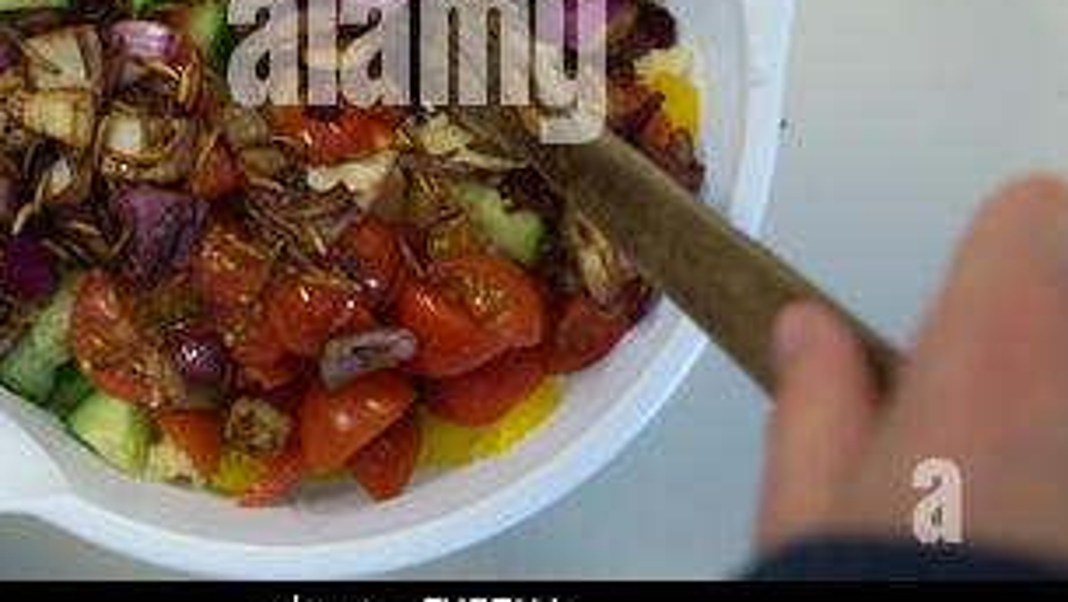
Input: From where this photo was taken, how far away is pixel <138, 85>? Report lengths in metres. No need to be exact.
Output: Pixel <138, 85> is at a depth of 0.41 m.
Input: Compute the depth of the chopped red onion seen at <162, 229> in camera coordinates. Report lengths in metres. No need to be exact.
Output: In this image, the depth of the chopped red onion seen at <162, 229> is roughly 0.40 m.
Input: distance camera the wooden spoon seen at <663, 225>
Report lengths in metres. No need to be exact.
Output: The scene depth at the wooden spoon seen at <663, 225> is 0.35 m.
